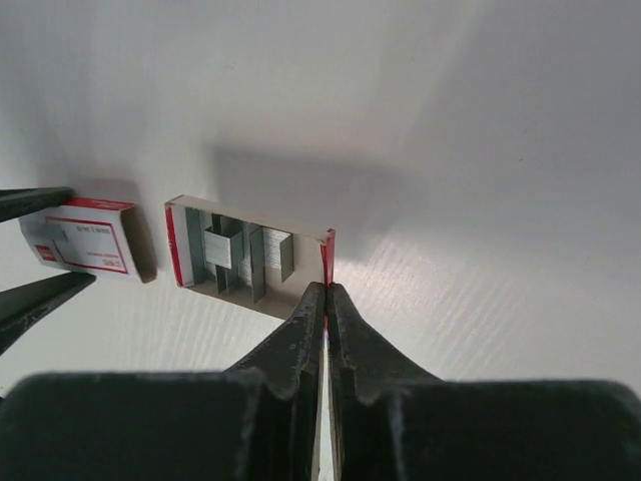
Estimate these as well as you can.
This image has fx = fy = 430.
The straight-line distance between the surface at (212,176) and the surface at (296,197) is 0.038m.
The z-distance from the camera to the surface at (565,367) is 0.159m.
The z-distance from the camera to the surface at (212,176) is 0.178m.
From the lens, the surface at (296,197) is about 0.168m away.
